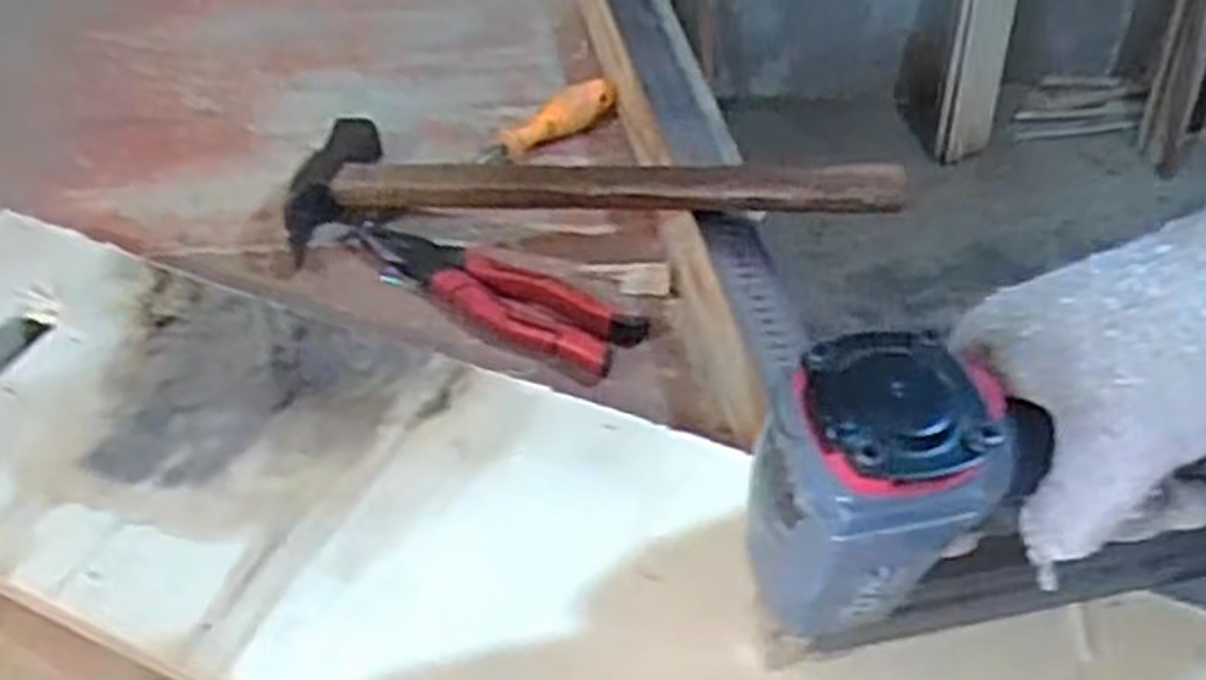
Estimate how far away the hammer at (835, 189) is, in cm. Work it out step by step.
Edge pixels: (282, 220), (903, 165)
Actual size parallel to the image plane ≈ 39.3 cm
Size in pixels = √((903 − 282)² + (220 − 165)²) = 623 px
Focal length ≈ 1120 px
Depth = focal length × actual size ÷ size in pixels = 1120 × 39.3 ÷ 623 = 70.7 cm
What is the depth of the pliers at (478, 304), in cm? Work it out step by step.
Edge pixels: (349, 227), (632, 346)
Actual size parallel to the image plane ≈ 19.1 cm
Size in pixels = √((632 − 349)² + (346 − 227)²) = 307 px
Depth = focal length × actual size ÷ size in pixels = 1120 × 19.1 ÷ 307 = 69.7 cm
